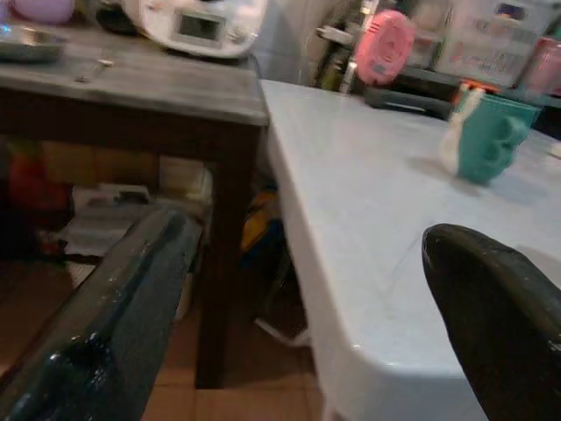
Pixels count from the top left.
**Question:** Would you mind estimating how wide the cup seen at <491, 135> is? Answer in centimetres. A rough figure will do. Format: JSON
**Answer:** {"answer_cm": 8}

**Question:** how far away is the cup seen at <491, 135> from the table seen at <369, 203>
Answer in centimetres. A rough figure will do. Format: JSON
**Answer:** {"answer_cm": 17}

